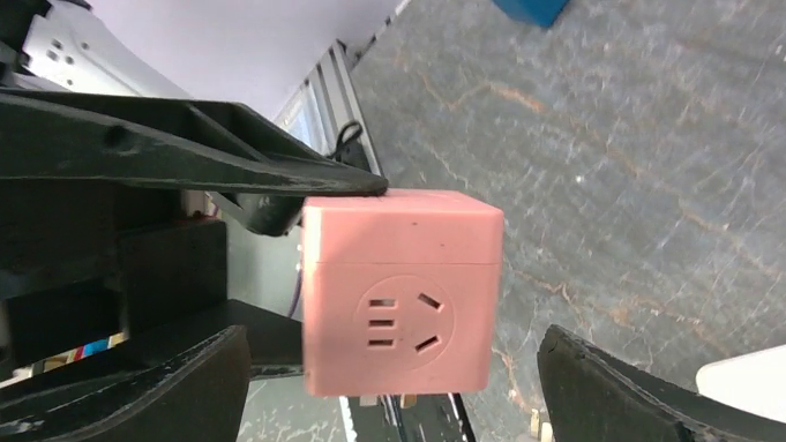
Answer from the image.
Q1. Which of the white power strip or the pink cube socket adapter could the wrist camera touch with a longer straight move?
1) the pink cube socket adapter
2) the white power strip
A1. 2) the white power strip

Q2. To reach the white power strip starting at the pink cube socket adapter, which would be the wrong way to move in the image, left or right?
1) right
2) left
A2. 2) left

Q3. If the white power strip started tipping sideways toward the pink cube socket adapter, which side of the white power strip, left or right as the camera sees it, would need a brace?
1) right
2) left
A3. 2) left

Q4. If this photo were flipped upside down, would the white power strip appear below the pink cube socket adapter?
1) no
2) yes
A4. 1) no

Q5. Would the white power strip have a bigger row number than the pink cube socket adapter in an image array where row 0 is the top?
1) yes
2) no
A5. 1) yes

